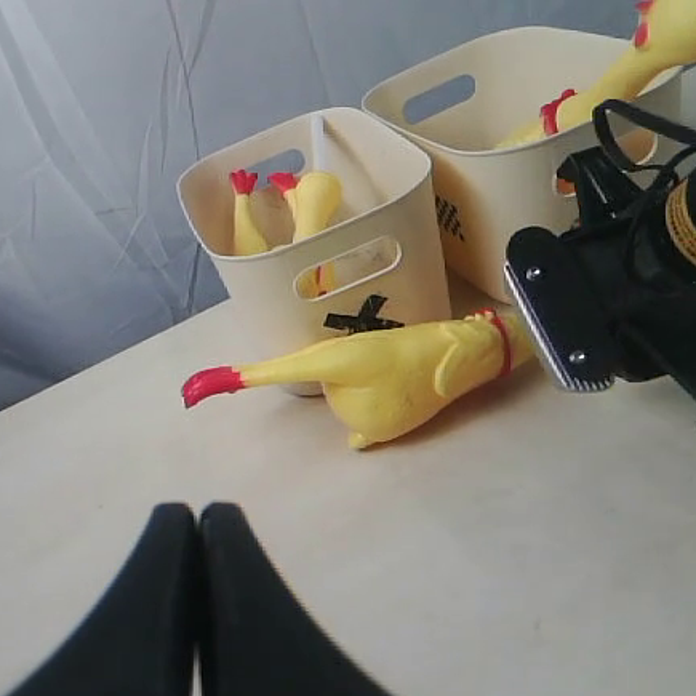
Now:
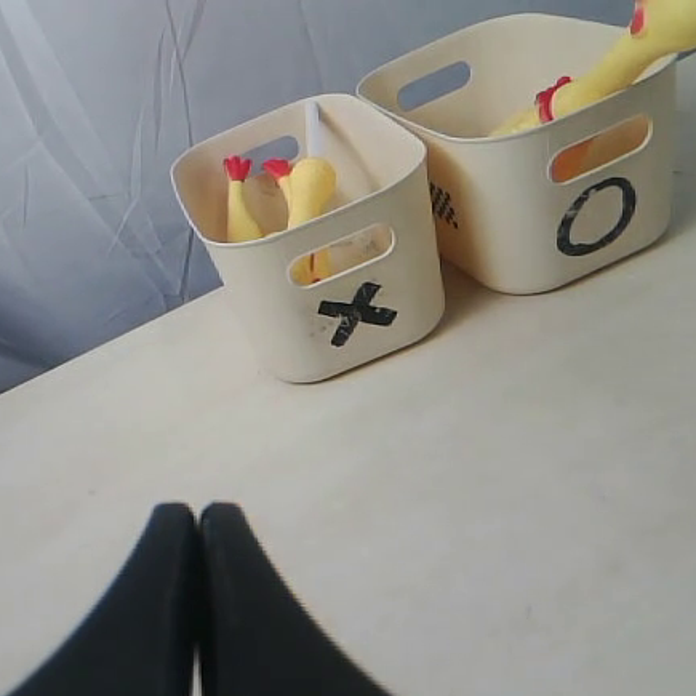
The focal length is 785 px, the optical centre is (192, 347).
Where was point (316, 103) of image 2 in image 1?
[321, 117]
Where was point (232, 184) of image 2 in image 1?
[239, 198]
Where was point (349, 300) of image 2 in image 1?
[355, 312]
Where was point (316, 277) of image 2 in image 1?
[322, 290]
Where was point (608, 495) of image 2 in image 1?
[617, 507]
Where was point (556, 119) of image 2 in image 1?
[560, 131]
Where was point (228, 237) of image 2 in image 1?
[234, 251]
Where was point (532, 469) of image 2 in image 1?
[540, 482]
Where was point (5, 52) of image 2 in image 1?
[13, 68]
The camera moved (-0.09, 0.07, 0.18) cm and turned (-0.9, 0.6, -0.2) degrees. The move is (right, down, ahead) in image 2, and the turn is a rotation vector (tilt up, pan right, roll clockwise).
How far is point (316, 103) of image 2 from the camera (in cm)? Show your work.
In image 1: (321, 117)
Lens distortion: small
With the camera's turn undone = (321, 117) rotated by (0.9, -0.6, 0.2) degrees = (314, 104)
Disparity in x = 314 - 316 = -2 px, too small to triangulate
Depth by eye ≈ 74.0 cm
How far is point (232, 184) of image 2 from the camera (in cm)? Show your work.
In image 1: (239, 198)
Lens distortion: small
With the camera's turn undone = (239, 198) rotated by (0.9, -0.6, 0.2) degrees = (231, 185)
Disparity in x = 231 - 232 = -1 px, too small to triangulate
Depth by eye ≈ 73.3 cm
